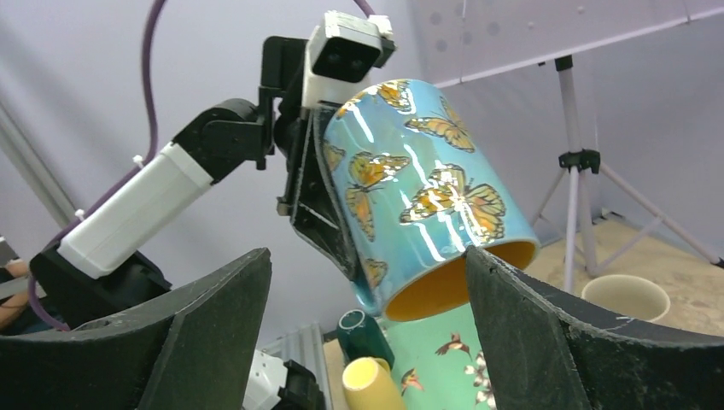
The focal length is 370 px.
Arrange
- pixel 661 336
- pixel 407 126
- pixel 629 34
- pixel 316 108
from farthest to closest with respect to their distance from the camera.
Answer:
1. pixel 629 34
2. pixel 316 108
3. pixel 407 126
4. pixel 661 336

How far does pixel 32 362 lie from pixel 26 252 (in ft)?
2.78

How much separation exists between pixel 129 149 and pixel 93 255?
343mm

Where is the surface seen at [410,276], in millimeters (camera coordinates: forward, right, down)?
(156, 17, 28)

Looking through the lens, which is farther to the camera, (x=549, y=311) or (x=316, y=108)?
(x=316, y=108)

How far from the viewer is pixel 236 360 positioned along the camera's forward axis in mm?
109

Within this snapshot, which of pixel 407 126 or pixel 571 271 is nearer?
pixel 407 126

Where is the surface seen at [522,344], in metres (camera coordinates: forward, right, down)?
(0.095, 0.039, 0.035)

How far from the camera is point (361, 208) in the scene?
0.18 meters

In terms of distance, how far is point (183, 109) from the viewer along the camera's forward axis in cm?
64.9

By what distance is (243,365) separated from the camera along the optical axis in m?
0.12

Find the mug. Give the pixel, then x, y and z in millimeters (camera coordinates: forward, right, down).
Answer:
[418,196], at (167, 22, -6)

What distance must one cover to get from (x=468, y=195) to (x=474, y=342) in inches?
21.84

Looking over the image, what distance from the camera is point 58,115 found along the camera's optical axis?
61.1 centimetres

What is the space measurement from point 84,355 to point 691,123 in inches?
32.37

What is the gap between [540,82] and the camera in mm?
756

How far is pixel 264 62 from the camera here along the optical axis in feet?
1.08

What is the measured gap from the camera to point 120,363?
0.06 m
